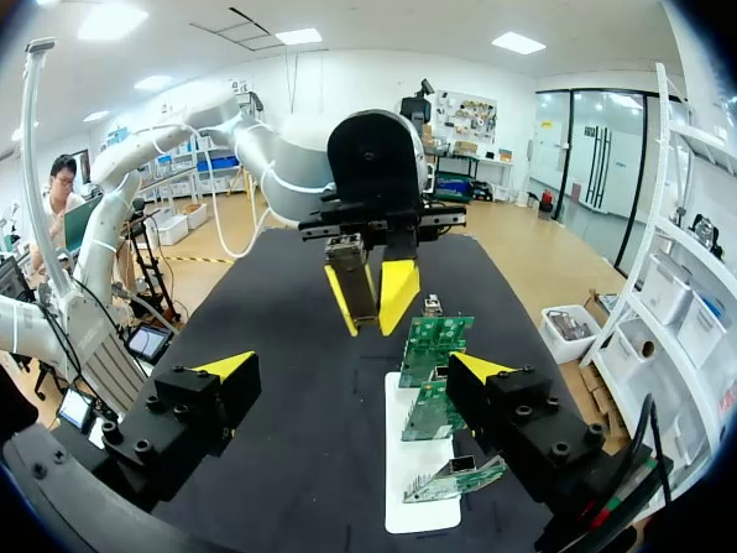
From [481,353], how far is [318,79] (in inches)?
171.07

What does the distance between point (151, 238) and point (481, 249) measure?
312.9 cm

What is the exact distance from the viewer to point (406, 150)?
176mm

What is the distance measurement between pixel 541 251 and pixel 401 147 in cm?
291.0

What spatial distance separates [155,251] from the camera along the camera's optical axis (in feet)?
7.115

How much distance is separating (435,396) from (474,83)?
15.218 feet

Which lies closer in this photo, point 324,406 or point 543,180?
point 324,406

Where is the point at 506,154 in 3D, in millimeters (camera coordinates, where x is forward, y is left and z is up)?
(3662, -2380, 2061)

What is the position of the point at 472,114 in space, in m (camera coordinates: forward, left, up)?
(3.395, -1.721, 2.601)

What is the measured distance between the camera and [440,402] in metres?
0.199

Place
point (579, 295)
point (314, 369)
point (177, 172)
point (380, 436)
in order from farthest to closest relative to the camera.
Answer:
point (177, 172) > point (579, 295) > point (314, 369) > point (380, 436)

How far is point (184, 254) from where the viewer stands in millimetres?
2144

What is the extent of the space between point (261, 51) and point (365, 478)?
4.718 metres

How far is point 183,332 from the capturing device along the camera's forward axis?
38.7 cm

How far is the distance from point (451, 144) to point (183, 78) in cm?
500.6

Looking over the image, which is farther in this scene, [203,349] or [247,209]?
[247,209]

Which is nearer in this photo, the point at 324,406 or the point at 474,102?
the point at 324,406

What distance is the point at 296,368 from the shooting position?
359 mm

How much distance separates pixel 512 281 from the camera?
1.924 m

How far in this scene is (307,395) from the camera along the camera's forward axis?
0.321 meters

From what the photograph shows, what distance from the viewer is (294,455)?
0.796 feet

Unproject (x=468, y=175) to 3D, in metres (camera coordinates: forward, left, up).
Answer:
(3.749, -1.607, 1.608)

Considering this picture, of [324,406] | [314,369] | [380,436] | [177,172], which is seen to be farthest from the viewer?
[177,172]
